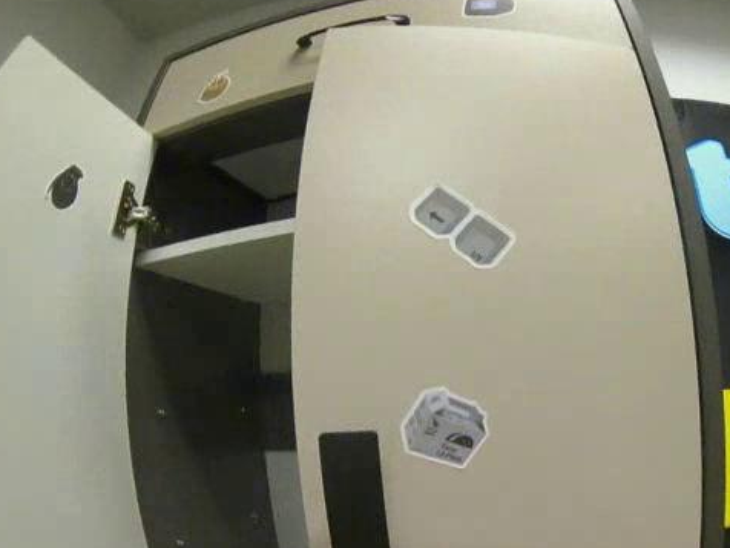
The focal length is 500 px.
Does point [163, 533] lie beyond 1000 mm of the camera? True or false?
false
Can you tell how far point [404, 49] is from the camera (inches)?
~14 in
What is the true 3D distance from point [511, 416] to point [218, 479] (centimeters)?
~45 cm
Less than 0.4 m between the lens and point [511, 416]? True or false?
true
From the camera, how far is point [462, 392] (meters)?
~0.27 m
